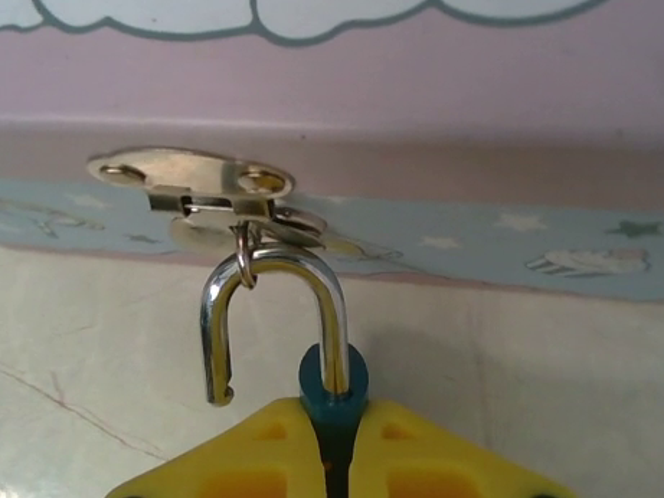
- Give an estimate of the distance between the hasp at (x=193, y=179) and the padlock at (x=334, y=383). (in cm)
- Looks like 3.8 centimetres.
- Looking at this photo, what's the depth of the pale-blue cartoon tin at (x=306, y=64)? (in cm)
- Roughly 5.3 centimetres.
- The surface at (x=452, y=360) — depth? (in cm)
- It's about 11.3 centimetres away.
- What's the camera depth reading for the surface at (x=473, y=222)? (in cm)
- Depth: 7.2 centimetres.
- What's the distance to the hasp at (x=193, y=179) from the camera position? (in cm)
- Roughly 6.8 centimetres.
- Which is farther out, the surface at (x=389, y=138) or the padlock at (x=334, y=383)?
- The padlock at (x=334, y=383) is further away.
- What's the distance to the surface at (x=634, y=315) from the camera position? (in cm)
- About 11.0 centimetres.
